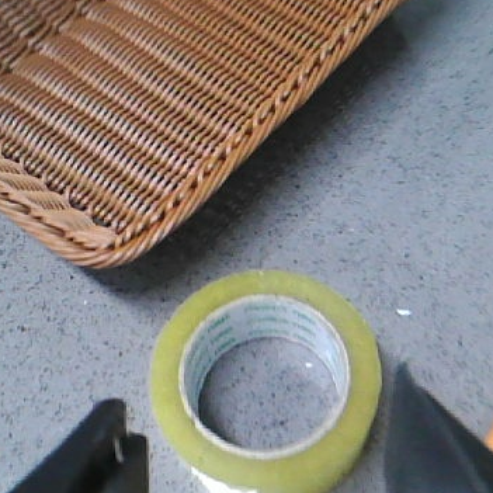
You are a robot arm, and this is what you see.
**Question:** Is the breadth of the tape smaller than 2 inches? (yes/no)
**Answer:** No.

